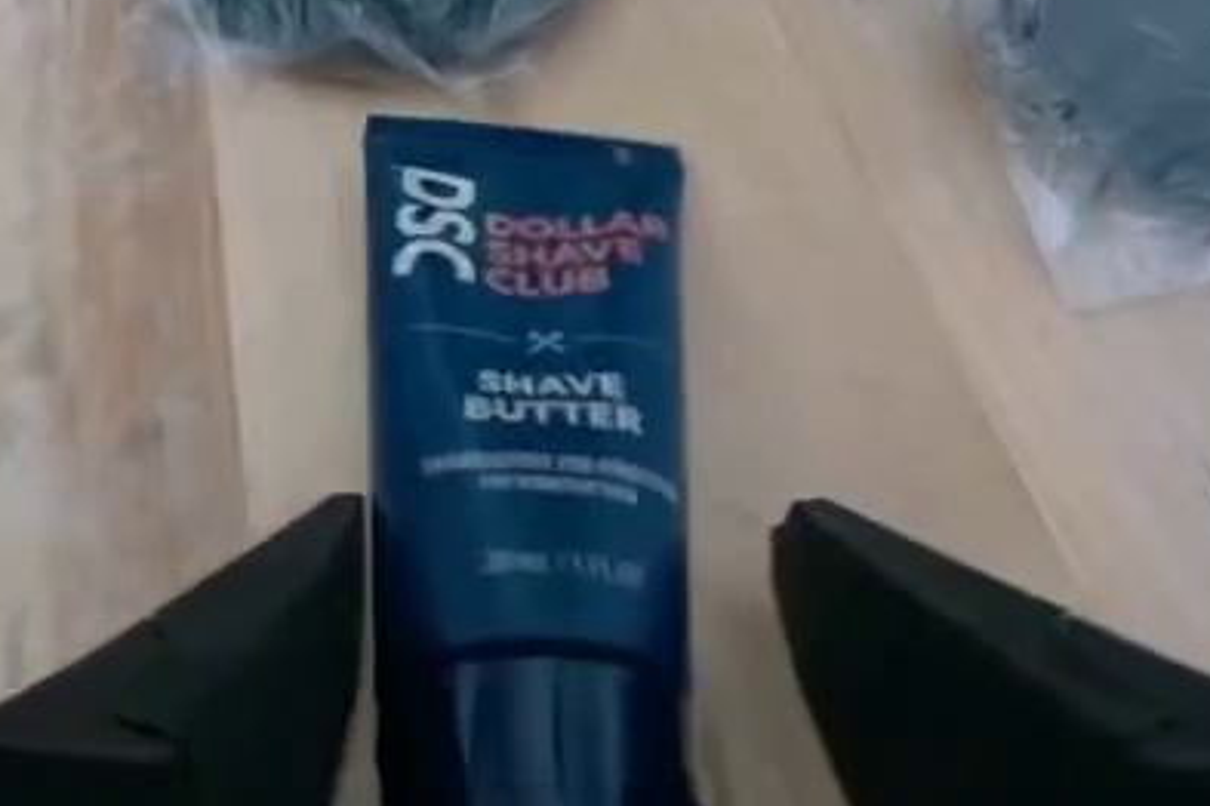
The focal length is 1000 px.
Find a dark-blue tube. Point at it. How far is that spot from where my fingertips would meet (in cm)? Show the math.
Where the fingertips would meet: at (564, 532), depth ≈ 10.9 cm
Dark-blue tube: at (521, 496), depth ≈ 9.7 cm
Forward = object depth − fingertip depth = 9.7 − 10.9 = -1.2 cm
Right of the fingertips ≈ -0.5 cm
Down from the fingertips ≈ -0.5 cm
Distance = √(forward² + right² + down²) = √((-1.2)² + (-0.5)² + (-0.5)²) = 1.4 cm
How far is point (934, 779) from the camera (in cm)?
7.5
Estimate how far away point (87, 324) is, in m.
0.126
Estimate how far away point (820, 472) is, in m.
0.115
